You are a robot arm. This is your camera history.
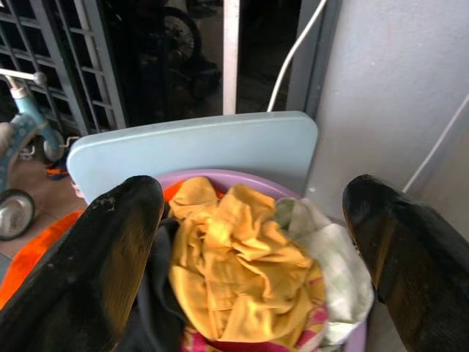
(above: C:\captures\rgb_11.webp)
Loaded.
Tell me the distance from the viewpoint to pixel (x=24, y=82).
Approx. 107.4 cm.
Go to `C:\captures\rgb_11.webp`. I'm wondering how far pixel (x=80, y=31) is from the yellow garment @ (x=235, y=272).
Approx. 105.5 cm.
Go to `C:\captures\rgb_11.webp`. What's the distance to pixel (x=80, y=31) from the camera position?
Approx. 98.6 cm.
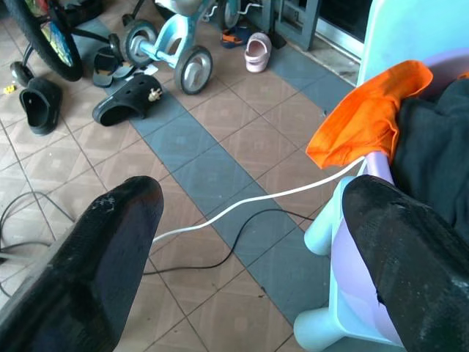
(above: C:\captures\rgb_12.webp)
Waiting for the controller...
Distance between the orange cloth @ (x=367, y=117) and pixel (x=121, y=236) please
Approx. 24.2 cm.
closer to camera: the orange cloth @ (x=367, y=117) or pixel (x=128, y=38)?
The orange cloth @ (x=367, y=117).
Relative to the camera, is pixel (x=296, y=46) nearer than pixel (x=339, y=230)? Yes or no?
No.
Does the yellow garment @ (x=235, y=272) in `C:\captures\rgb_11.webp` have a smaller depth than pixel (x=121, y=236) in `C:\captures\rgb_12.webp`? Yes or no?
No.
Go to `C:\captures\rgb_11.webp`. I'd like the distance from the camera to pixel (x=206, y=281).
Approx. 25.8 cm.
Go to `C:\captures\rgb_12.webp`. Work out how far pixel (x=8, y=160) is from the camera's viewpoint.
Approx. 103.1 cm.
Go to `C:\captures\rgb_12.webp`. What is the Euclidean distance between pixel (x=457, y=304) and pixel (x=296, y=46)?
Approx. 129.6 cm.
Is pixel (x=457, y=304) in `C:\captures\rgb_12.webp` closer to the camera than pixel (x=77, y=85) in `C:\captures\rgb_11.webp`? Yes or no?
Yes.
